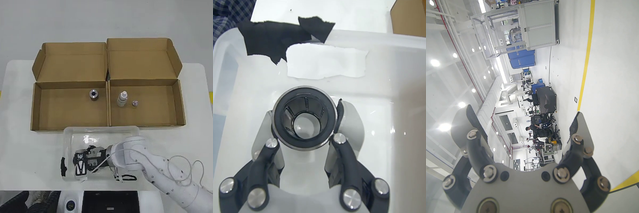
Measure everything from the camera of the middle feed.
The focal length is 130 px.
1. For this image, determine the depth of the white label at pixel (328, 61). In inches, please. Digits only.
4.5
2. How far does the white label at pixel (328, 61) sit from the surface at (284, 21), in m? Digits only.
0.159
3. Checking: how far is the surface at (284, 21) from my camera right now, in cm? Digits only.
21.2
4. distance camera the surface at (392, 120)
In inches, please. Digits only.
6.8
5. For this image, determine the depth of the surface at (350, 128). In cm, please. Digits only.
10.1
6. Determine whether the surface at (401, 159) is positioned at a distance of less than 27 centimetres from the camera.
yes
